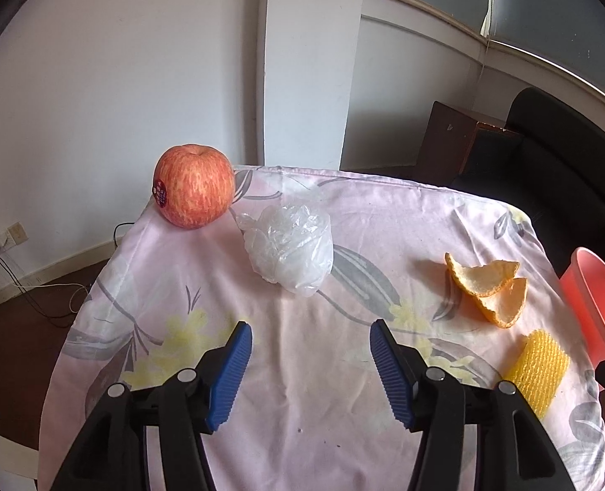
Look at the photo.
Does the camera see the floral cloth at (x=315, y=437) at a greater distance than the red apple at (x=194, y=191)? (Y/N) N.
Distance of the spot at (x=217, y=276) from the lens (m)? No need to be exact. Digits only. 0.20
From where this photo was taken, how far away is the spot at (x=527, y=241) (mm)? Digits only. 251
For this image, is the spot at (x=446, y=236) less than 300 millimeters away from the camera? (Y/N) Y.
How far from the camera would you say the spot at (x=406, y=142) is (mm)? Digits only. 1212
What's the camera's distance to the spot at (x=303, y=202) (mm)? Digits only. 274
